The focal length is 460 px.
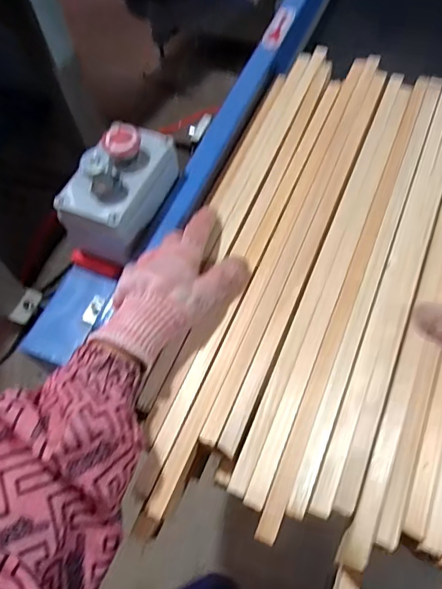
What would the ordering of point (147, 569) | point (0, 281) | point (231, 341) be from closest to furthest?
point (231, 341) → point (147, 569) → point (0, 281)

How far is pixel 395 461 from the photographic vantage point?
0.35 metres

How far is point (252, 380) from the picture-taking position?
393 mm

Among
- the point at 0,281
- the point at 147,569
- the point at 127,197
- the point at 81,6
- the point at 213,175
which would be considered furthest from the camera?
the point at 81,6

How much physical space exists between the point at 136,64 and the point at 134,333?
1.94 metres

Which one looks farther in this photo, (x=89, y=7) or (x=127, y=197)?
(x=89, y=7)

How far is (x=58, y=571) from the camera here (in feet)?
1.01

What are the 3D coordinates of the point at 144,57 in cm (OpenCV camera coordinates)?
(-33.1, -103.1, 201.7)

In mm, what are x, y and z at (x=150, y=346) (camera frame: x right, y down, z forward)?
(-57, 42, 373)

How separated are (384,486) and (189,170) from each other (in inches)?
14.85

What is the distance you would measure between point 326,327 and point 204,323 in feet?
0.36

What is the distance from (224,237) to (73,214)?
15.6 centimetres

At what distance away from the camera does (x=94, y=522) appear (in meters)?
0.33

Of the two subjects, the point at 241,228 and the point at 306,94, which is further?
the point at 306,94

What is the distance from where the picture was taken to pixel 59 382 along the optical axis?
13.42 inches

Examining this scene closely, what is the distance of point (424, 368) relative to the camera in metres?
0.39

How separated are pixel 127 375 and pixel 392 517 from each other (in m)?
0.22

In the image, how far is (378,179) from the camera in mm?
486

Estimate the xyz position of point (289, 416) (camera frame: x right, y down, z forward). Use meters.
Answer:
(0.056, 0.099, 0.377)

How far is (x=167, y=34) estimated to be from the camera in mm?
2064

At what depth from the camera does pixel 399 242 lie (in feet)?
1.47

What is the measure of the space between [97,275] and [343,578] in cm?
37.2

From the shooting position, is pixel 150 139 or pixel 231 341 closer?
pixel 231 341
